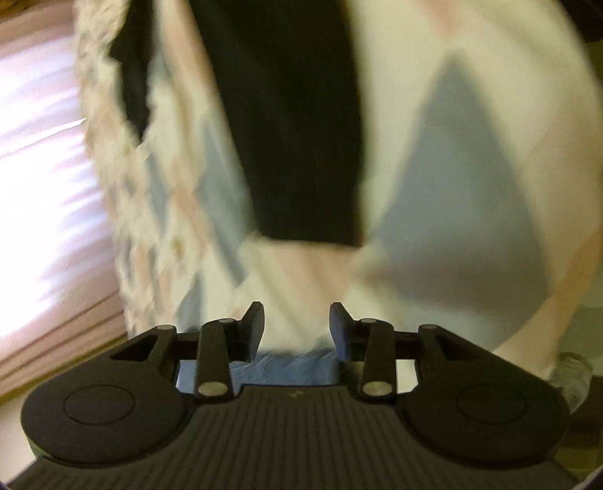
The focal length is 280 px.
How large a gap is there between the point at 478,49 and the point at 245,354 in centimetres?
16.6

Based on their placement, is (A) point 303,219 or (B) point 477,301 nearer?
(B) point 477,301

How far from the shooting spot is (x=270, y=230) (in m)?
0.248

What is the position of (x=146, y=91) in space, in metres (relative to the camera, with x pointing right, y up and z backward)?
(-0.253, 0.250, -0.362)

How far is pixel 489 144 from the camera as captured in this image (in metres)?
0.103

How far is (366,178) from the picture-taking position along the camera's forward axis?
0.535ft

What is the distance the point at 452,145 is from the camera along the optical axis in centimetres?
11.8

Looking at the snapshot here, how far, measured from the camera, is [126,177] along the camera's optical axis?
24.60 inches

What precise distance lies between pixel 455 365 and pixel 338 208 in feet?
0.447

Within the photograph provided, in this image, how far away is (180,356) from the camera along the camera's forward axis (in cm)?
8.8

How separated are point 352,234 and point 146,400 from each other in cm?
16.1

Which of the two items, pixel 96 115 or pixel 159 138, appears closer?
pixel 159 138

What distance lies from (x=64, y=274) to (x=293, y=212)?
6.171 feet

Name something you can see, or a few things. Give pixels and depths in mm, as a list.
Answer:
- patchwork cover (471, 181): 118 mm

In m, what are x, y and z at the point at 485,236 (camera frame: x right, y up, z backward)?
(0.097, 0.003, -0.123)

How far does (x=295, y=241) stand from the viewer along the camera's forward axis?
23.3 cm

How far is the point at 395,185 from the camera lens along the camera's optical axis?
0.502 feet

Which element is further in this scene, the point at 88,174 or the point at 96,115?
the point at 88,174
